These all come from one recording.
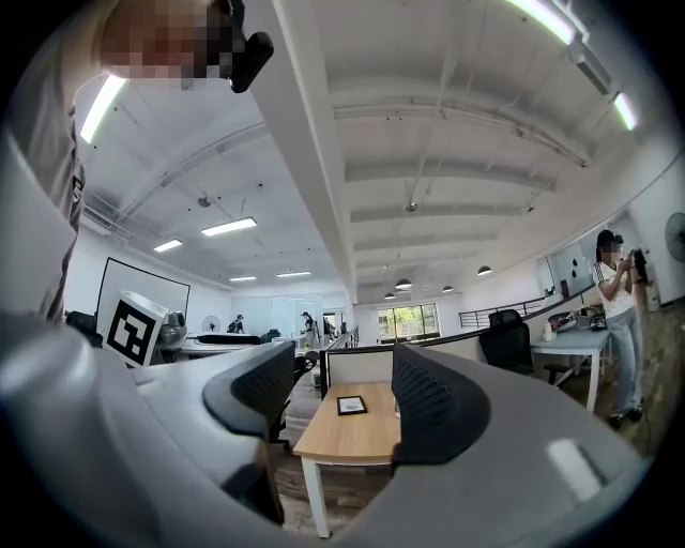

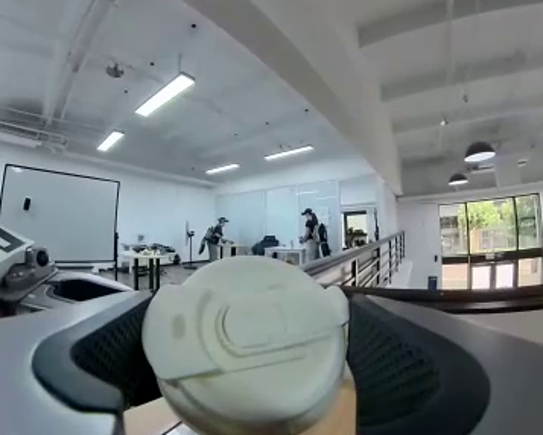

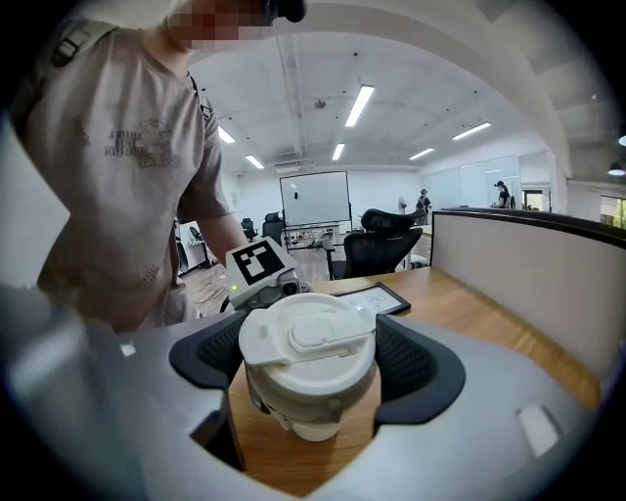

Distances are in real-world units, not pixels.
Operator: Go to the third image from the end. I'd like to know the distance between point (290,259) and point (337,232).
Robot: From point (290,259) to point (337,232) it is 4.32 meters.
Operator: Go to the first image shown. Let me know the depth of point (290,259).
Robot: The range from the camera to point (290,259) is 5.67 meters.
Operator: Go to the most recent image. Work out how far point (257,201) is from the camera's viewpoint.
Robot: From the look of it, point (257,201) is 5.43 meters from the camera.
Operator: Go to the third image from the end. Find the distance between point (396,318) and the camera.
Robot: Measured from the camera, point (396,318) is 5.88 meters away.
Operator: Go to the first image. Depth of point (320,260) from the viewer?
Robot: From the lens, point (320,260) is about 5.87 meters away.
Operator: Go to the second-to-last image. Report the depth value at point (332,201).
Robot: Point (332,201) has a depth from the camera of 5.34 meters.
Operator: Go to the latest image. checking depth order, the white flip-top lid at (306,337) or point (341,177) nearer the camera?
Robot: The nearer to the camera, of the white flip-top lid at (306,337) and point (341,177), is the white flip-top lid at (306,337).
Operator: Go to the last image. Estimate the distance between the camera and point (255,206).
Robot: From the lens, point (255,206) is about 5.45 meters away.
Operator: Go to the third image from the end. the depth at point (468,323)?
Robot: The distance between the camera and point (468,323) comes out to 5.14 meters.
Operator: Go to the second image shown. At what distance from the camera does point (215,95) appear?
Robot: Point (215,95) is at a depth of 3.67 meters.
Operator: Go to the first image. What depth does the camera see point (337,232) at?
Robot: The estimated depth of point (337,232) from the camera is 1.75 meters.
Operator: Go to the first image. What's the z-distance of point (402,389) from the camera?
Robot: Relative to the camera, point (402,389) sits at a depth of 0.08 meters.
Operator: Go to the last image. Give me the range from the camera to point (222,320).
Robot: Point (222,320) has a depth from the camera of 0.07 meters.
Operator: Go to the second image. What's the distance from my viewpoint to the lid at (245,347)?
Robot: The photo places the lid at (245,347) at a depth of 0.07 meters.
